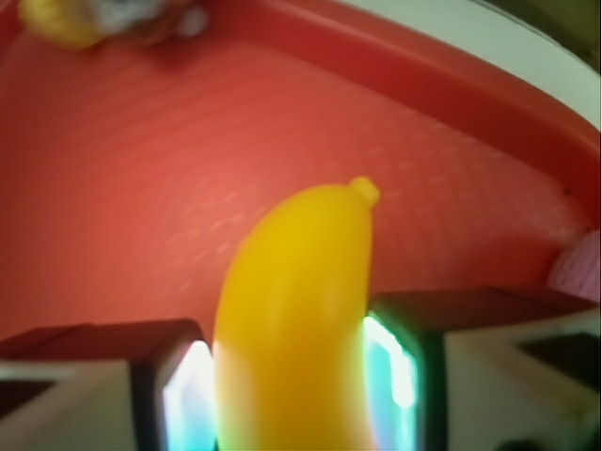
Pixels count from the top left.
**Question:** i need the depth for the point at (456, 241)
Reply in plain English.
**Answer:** The depth of the point at (456, 241) is 0.106 m.

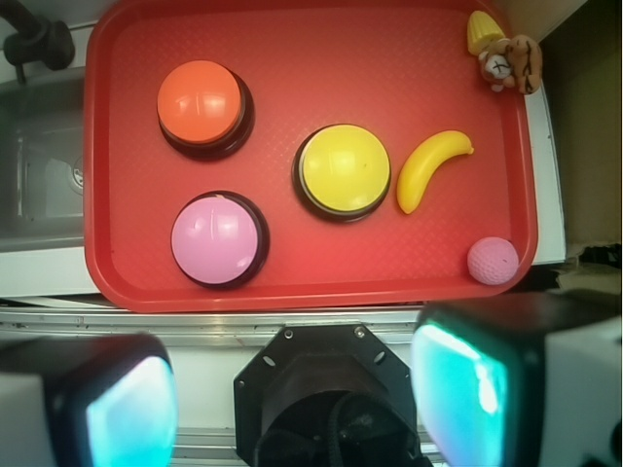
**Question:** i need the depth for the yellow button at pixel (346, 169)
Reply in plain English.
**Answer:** The depth of the yellow button at pixel (346, 169) is 0.260 m.

